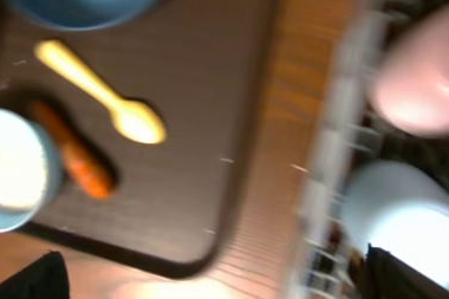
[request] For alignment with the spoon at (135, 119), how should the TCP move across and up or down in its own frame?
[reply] 7.2 cm to the left; 6.5 cm down
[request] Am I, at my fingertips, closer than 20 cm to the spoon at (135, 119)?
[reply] No
